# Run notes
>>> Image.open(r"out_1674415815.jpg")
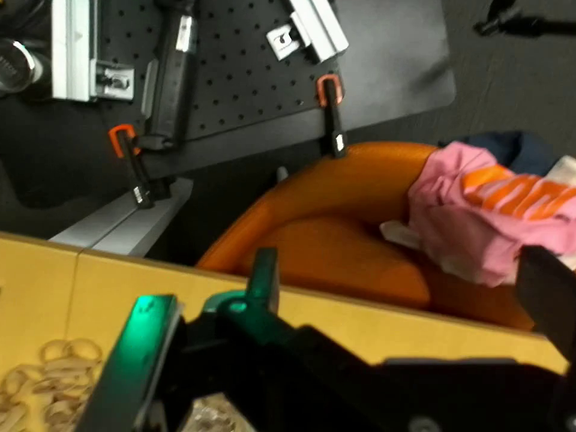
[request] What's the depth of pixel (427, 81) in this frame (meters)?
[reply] about 0.59 m
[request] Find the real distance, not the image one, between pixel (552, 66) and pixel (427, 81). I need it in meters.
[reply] about 1.01 m
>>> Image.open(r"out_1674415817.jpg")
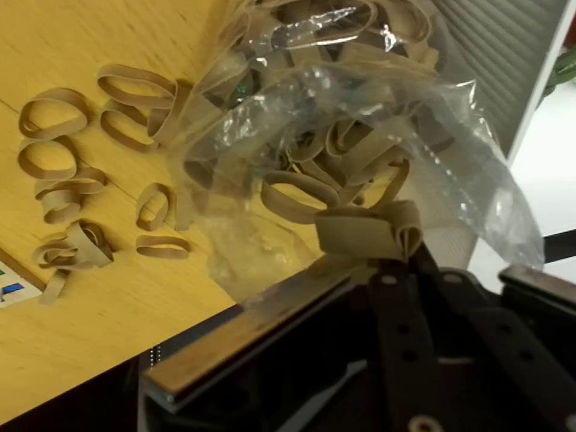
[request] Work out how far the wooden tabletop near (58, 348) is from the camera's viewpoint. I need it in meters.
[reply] about 0.56 m
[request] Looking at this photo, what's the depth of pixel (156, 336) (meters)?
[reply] about 0.59 m
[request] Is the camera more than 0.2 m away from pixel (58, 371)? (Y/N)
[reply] Y
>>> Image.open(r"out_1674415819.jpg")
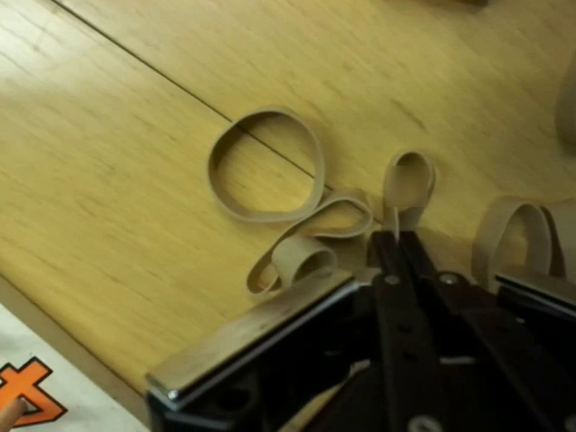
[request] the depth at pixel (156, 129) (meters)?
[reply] about 0.16 m
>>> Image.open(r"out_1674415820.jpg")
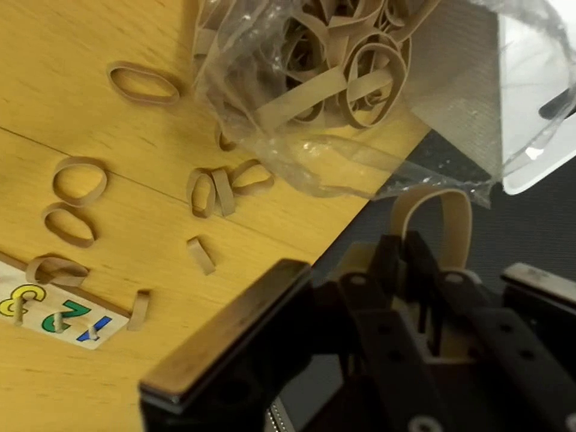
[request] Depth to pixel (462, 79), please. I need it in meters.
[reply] about 0.31 m
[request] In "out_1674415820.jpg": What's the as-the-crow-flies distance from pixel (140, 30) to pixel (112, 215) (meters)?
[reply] about 0.17 m
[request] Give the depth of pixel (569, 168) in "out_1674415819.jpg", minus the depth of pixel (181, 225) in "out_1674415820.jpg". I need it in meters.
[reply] -0.28 m
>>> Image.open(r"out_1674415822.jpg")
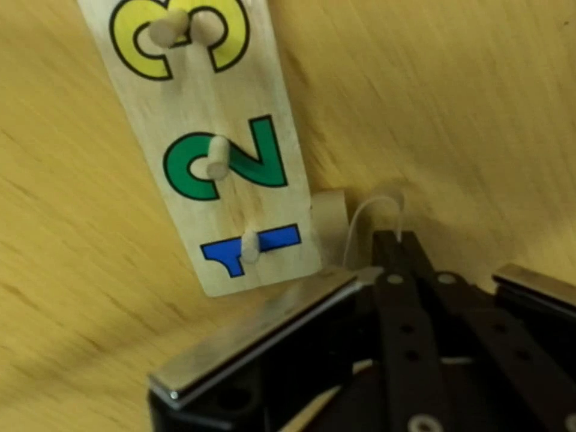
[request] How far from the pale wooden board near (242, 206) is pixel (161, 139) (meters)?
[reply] about 0.04 m
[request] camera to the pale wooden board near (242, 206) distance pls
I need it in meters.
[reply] about 0.17 m
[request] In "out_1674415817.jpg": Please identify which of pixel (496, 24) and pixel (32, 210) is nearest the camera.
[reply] pixel (496, 24)
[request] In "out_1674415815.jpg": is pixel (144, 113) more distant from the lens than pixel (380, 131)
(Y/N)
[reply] N
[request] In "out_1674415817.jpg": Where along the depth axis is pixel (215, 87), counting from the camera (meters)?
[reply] about 0.20 m
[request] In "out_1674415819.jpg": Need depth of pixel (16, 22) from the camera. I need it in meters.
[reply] about 0.15 m
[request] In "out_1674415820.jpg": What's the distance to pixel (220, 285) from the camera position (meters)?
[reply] about 0.53 m
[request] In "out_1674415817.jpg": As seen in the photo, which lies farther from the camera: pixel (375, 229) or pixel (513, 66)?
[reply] pixel (513, 66)
